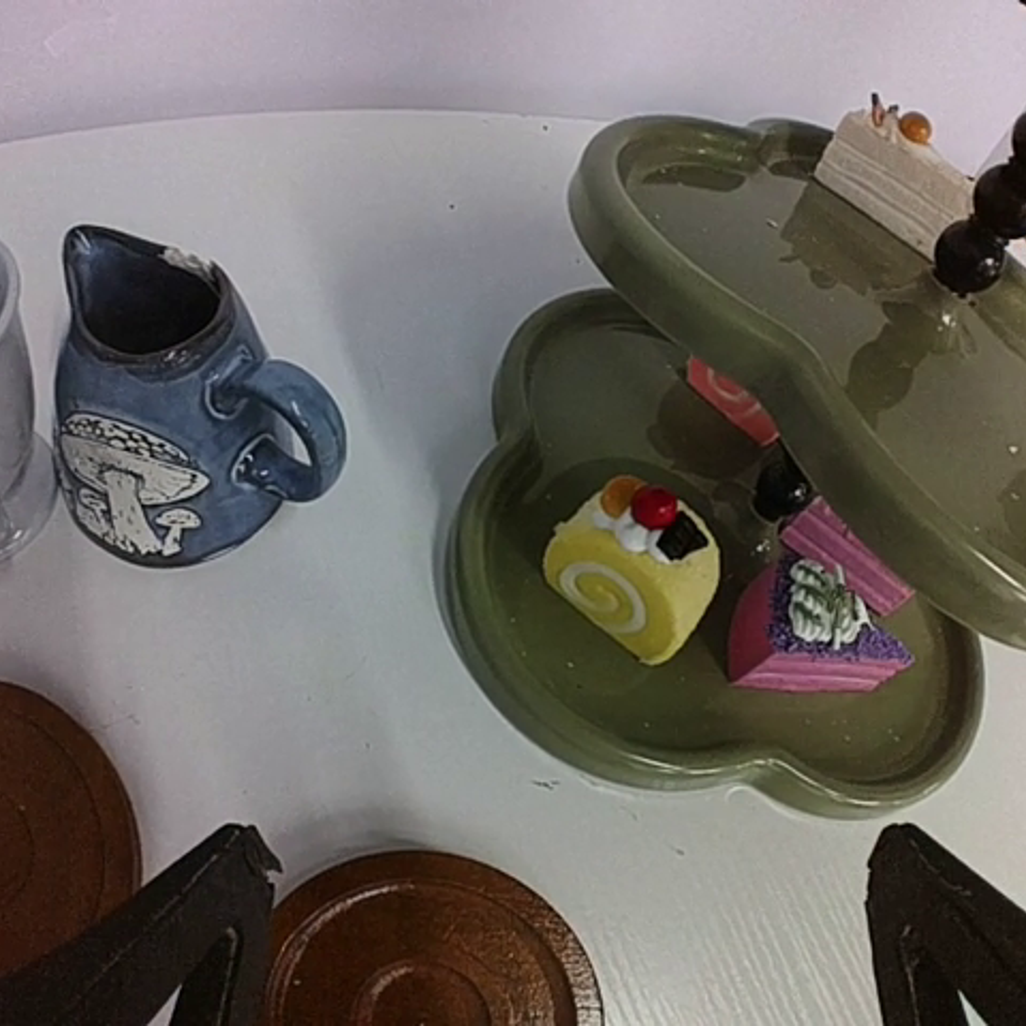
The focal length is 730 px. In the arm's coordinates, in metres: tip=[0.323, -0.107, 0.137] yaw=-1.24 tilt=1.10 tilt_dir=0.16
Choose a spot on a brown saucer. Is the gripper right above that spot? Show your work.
Brown saucer: pixel (424, 952)
Spot straight below the gripper: (442, 919)
Gap right in the picture ≈ -0.005 m
Gap up in the picture ≈ -0.010 m
Picture right, in the arm's axes = (cos(yaw), sin(yaw)) = (cos(-1.24), sin(-1.24)) = (0.325, -0.946)
Picture up, in the arm's axes = (-sin(yaw), cos(yaw)) = (0.946, 0.325)
Move = gap right * picture right + gap up * picture up = -0.005 * (0.325, -0.946) + (-0.010) * (0.946, 0.325) = (-0.011, 0.001) m
New position = tip + move = (0.323, -0.107) + (-0.011, 0.001) = (0.312, -0.106) m
Distance to move = sqrt((-0.011)^2 + 0.001^2) = 0.011 m
Lined up (within 0.02 m)? 0.011 < 0.02, so yes
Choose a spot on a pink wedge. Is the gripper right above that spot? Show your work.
Pink wedge: pixel (809, 627)
Spot straight below the gripper: (442, 919)
Gap right in the picture ≈ 0.122 m
Gap up in the picture ≈ 0.102 m
Picture right, in the arm's axes = (cos(yaw), sin(yaw)) = (cos(-1.24), sin(-1.24)) = (0.325, -0.946)
Picture up, in the arm's axes = (-sin(yaw), cos(yaw)) = (0.946, 0.325)
Move = gap right * picture right + gap up * picture up = 0.122 * (0.325, -0.946) + 0.102 * (0.946, 0.325) = (0.136, -0.082) m
New position = tip + move = (0.323, -0.107) + (0.136, -0.082) = (0.459, -0.189) m
Distance to move = sqrt(0.136^2 + (-0.082)^2) = 0.159 m
Lined up (within 0.02 m)? 0.159 >= 0.02, so no
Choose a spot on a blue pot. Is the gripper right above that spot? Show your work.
Blue pot: pixel (157, 407)
Spot straight below the gripper: (442, 919)
Gap right in the picture ≈ -0.106 m
Gap up in the picture ≈ 0.121 m
Picture right, in the arm's axes = (cos(yaw), sin(yaw)) = (cos(-1.24), sin(-1.24)) = (0.325, -0.946)
Picture up, in the arm's axes = (-sin(yaw), cos(yaw)) = (0.946, 0.325)
Move = gap right * picture right + gap up * picture up = -0.106 * (0.325, -0.946) + 0.121 * (0.946, 0.325) = (0.080, 0.140) m
New position = tip + move = (0.323, -0.107) + (0.080, 0.140) = (0.403, 0.033) m
Distance to move = sqrt(0.080^2 + 0.140^2) = 0.161 m
Lined up (within 0.02 m)? 0.161 >= 0.02, so no
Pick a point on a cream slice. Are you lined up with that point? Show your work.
Cream slice: pixel (883, 172)
Spot straight below the gripper: (442, 919)
Gap right in the picture ≈ 0.120 m
Gap up in the picture ≈ 0.237 m
Picture right, in the arm's axes = (cos(yaw), sin(yaw)) = (cos(-1.24), sin(-1.24)) = (0.325, -0.946)
Picture up, in the arm's axes = (-sin(yaw), cos(yaw)) = (0.946, 0.325)
Move = gap right * picture right + gap up * picture up = 0.120 * (0.325, -0.946) + 0.237 * (0.946, 0.325) = (0.263, -0.036) m
New position = tip + move = (0.323, -0.107) + (0.263, -0.036) = (0.586, -0.143) m
Distance to move = sqrt(0.263^2 + (-0.036)^2) = 0.265 m
Lined up (within 0.02 m)? 0.265 >= 0.02, so no
